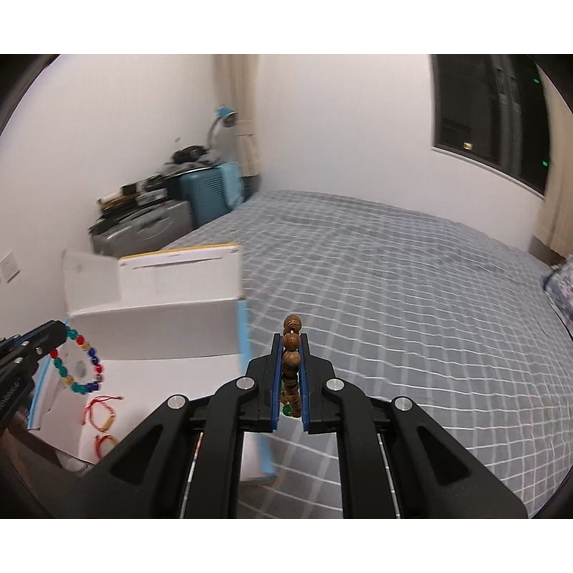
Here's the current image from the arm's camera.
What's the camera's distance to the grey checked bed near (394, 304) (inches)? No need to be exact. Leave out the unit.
20
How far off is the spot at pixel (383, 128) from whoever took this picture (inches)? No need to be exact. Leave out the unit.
32
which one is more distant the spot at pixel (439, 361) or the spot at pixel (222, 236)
spot at pixel (222, 236)
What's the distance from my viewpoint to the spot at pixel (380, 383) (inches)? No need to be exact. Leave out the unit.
12
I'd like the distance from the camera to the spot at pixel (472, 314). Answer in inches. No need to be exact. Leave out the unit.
18
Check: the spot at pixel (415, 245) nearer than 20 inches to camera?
No
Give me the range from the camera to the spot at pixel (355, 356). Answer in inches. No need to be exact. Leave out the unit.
14
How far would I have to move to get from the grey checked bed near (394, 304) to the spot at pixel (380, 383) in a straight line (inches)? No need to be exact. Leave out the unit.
9
